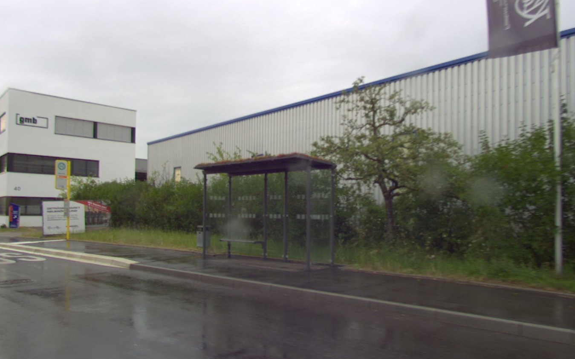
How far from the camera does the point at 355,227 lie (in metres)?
12.5

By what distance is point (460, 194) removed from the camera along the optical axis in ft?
31.0

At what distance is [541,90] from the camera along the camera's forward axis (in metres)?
11.8

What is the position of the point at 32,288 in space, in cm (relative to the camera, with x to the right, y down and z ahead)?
(-2258, 941, 3665)

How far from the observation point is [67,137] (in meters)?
39.7

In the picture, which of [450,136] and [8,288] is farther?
[8,288]

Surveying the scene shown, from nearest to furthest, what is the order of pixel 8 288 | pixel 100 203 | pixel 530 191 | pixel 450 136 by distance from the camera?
pixel 530 191 → pixel 450 136 → pixel 100 203 → pixel 8 288

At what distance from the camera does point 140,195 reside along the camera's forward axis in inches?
881

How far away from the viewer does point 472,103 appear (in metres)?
13.1

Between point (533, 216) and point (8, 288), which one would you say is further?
point (8, 288)

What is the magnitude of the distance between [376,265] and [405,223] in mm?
2158

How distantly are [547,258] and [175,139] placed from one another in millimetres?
22230

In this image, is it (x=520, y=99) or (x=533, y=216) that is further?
(x=520, y=99)

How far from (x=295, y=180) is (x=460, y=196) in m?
4.57

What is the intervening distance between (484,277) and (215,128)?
58.8 ft

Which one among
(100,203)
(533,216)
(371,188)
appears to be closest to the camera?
(533,216)

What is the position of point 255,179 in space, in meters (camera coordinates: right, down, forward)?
(-1.09, 0.01, 14.43)

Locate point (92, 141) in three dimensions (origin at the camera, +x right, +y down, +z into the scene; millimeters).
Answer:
(-19123, -3569, 41322)

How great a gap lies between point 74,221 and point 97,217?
1.21m

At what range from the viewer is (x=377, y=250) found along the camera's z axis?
453 inches

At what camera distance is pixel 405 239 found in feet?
40.6

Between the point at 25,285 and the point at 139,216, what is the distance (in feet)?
76.3

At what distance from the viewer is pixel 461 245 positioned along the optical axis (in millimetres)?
10405
